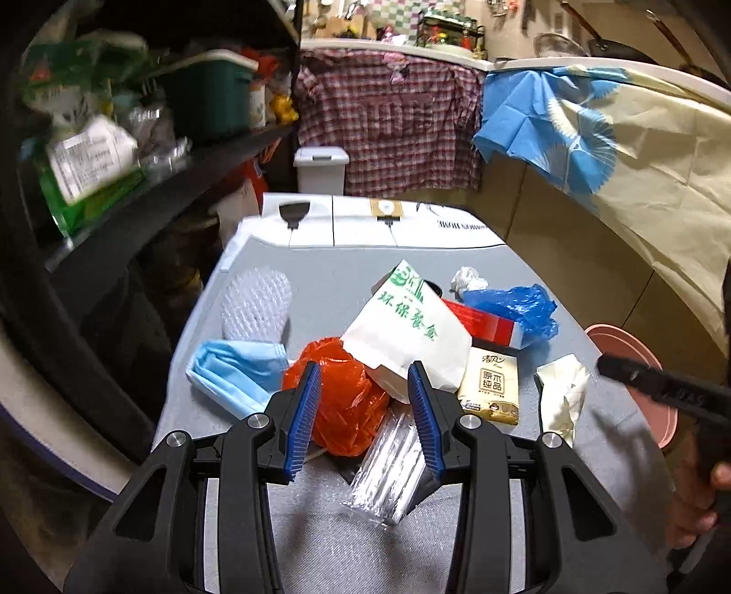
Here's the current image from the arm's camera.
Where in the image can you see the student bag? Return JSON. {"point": null}
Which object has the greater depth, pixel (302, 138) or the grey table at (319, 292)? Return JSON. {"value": "pixel (302, 138)"}
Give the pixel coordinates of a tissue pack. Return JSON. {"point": [490, 389]}
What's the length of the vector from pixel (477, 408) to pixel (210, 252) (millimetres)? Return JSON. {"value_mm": 533}
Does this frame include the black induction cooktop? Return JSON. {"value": false}
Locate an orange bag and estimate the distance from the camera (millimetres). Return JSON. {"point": [345, 402], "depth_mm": 151}
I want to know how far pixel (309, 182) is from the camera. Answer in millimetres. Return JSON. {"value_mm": 920}
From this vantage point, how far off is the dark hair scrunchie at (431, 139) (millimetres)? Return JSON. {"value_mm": null}
